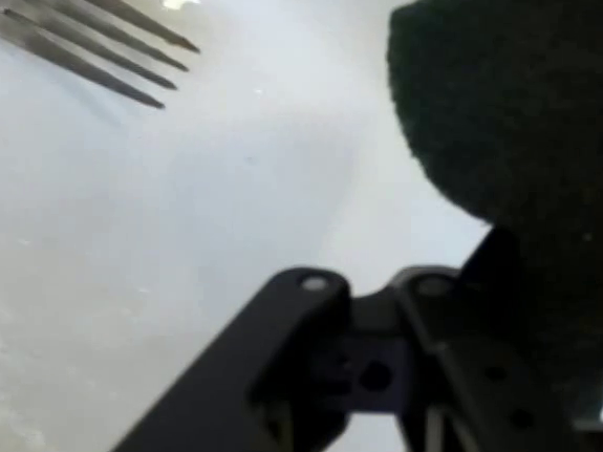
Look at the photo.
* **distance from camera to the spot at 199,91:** 10 in
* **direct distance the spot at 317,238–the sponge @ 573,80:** 6 in
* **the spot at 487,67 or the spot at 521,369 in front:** The spot at 521,369
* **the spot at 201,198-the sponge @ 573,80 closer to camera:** The sponge @ 573,80
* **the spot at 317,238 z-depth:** 10 in
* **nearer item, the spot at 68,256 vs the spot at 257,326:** The spot at 257,326
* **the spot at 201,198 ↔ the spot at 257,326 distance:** 5 in
